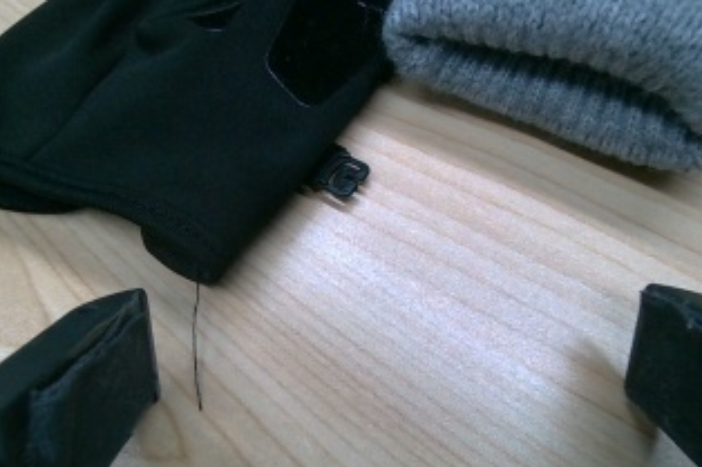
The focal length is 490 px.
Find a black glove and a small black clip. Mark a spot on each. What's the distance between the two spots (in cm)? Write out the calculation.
Black glove: pixel (157, 110), depth ≈ 10.8 cm
Small black clip: pixel (340, 173), depth ≈ 11.7 cm
Offset in the image plane ≈ 4.3 cm
Depth offset = 11.7 - 10.8 = 0.9 cm
Straight-line distance = √(offset in the image plane² + depth offset²) = √(4.3² + 0.9²) = 4.4 cm
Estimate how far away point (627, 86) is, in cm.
10.7
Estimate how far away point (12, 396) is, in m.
0.052
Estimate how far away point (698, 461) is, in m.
0.070
